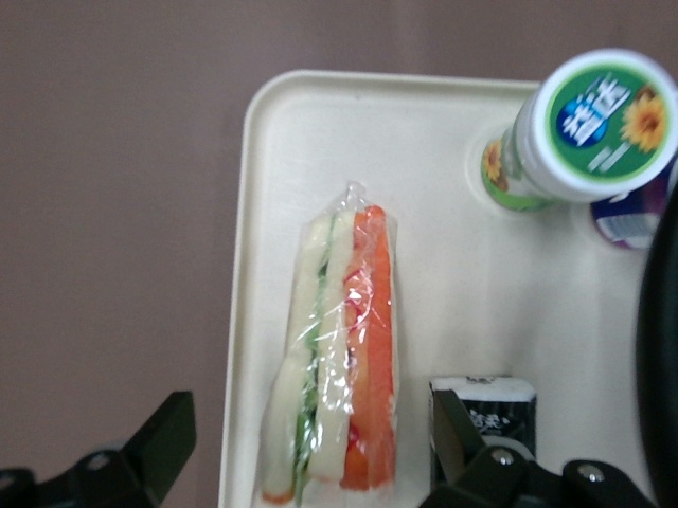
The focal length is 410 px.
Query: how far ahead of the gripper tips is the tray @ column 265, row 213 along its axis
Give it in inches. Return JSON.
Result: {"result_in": 3.8}
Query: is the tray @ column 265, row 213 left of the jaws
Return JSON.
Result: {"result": true}
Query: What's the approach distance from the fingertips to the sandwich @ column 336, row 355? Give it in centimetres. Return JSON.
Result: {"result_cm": 1.2}
